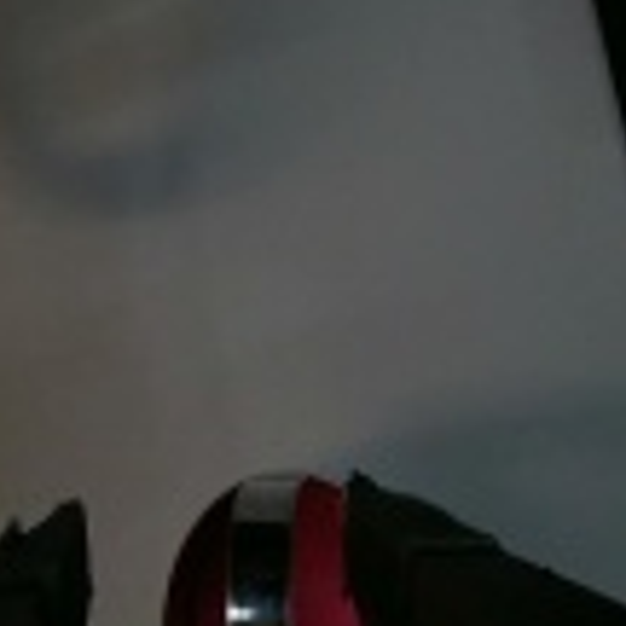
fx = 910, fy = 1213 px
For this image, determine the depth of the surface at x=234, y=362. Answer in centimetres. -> Approx. 23.9 centimetres
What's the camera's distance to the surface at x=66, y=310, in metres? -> Approx. 0.244 metres
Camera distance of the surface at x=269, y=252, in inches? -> Approx. 9.5 inches
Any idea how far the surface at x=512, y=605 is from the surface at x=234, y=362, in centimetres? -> Approx. 14.4 centimetres
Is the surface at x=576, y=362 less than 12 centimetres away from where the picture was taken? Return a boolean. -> False
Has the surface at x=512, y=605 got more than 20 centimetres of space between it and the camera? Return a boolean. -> False
